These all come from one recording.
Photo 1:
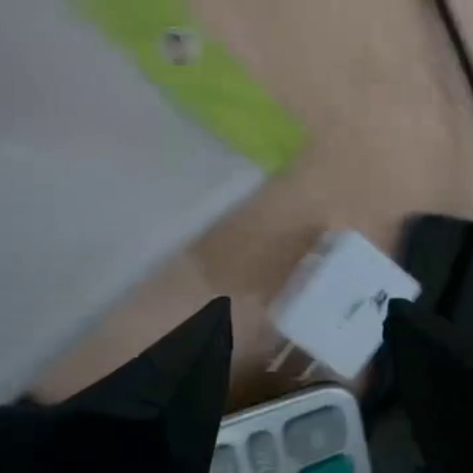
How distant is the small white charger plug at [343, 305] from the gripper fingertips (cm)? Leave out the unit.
5
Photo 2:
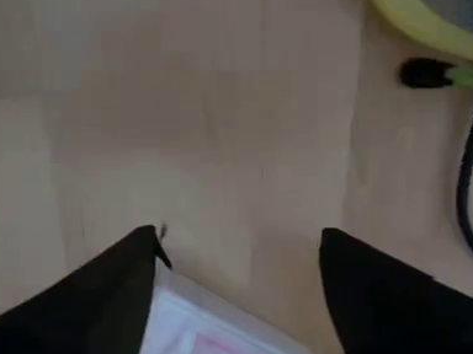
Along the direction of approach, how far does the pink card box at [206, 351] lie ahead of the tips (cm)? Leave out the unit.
3
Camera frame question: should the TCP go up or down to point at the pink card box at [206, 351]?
down
